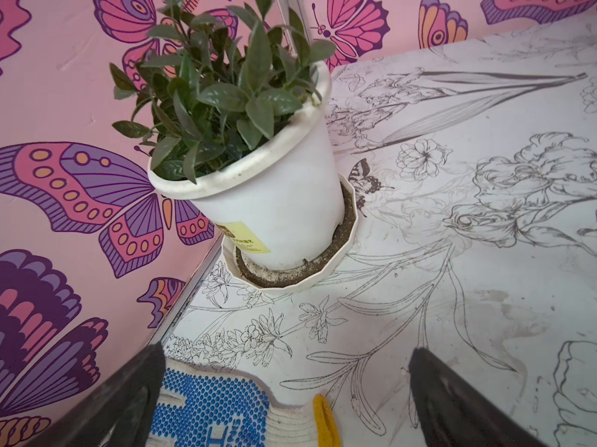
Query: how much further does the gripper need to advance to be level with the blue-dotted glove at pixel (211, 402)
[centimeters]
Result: 6.3 cm.
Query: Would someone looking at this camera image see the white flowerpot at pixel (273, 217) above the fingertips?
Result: Yes.
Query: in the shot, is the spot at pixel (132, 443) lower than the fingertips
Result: Yes.
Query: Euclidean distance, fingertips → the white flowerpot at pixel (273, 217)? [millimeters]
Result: 119 mm.
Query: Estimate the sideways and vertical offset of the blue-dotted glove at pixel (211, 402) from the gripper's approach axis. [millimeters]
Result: Left: 64 mm; down: 139 mm.
